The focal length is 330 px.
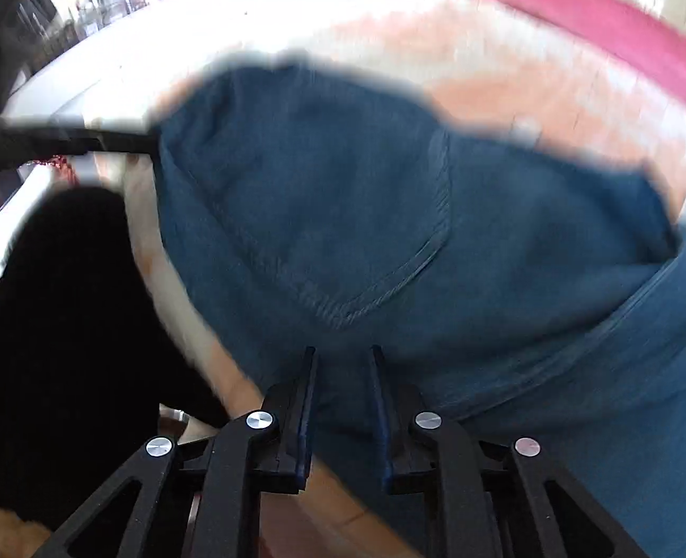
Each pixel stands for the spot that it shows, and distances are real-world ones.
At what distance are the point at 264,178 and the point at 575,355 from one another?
156 mm

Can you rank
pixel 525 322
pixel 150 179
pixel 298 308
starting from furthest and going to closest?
pixel 150 179 > pixel 298 308 > pixel 525 322

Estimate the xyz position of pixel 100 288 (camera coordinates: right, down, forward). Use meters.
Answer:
(-0.159, 0.006, 0.172)

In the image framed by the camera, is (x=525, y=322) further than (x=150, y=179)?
No

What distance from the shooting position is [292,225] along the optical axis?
141 mm

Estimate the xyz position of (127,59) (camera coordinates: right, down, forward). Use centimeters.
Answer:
(-77.2, -79.6, 78.0)

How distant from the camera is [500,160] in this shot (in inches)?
5.22

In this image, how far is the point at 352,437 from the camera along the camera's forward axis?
0.370 feet

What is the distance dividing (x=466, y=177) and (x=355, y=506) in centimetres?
14.4

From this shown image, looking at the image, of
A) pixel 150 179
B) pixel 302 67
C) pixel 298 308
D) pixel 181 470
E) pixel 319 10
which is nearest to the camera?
pixel 181 470

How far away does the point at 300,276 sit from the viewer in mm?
133

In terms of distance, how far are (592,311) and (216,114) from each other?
21.2 cm

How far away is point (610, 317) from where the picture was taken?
0.319 ft

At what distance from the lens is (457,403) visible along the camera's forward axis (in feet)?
0.34

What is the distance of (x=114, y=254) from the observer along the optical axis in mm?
189

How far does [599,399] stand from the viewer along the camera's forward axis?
9.0cm

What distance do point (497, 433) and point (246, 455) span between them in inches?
3.40

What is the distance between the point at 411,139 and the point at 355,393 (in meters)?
0.12

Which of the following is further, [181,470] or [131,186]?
[131,186]

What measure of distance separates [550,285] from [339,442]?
0.332 ft

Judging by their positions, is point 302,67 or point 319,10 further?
point 319,10

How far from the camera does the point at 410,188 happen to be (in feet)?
0.45

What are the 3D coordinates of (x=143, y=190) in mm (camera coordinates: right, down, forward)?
(-149, -67, 206)
